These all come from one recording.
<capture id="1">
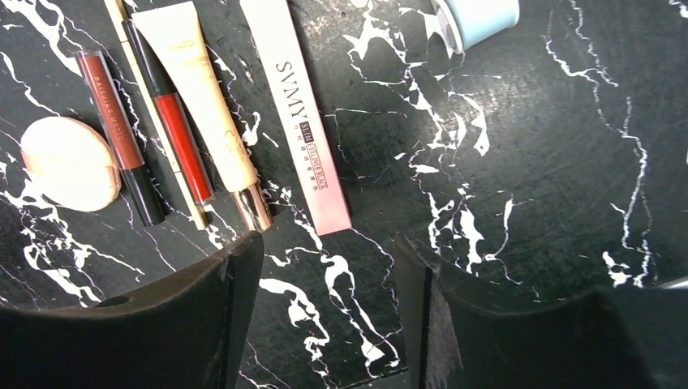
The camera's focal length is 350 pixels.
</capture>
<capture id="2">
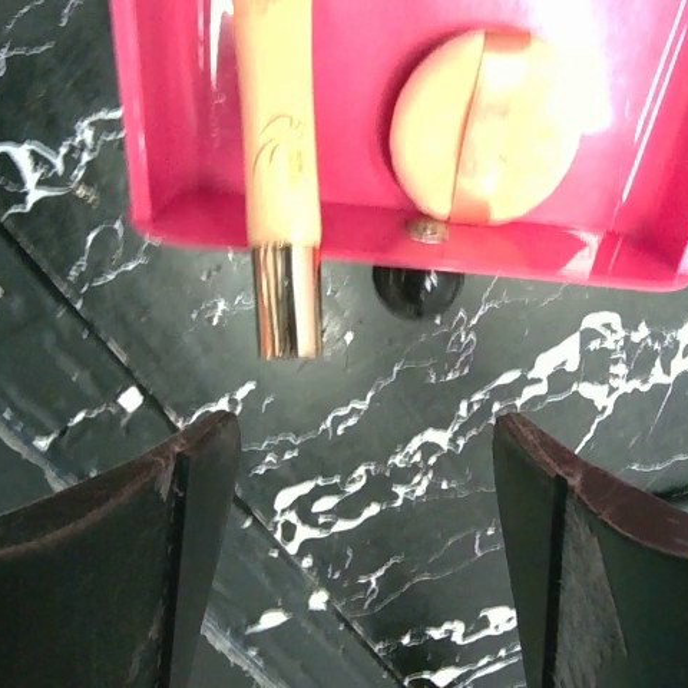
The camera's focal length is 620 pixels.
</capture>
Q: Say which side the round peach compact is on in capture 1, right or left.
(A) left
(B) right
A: (A) left
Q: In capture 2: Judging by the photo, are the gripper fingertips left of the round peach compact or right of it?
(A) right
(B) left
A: (B) left
